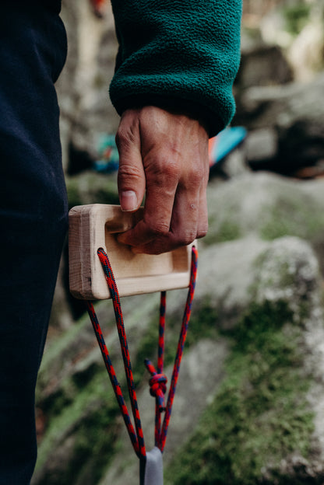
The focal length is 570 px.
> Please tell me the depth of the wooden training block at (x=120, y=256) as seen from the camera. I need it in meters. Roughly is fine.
I'd estimate 0.43 m.
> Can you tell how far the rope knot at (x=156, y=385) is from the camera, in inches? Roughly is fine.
Its depth is about 17 in.
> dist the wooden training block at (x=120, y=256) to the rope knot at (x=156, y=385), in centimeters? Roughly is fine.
It comes to 11 cm.
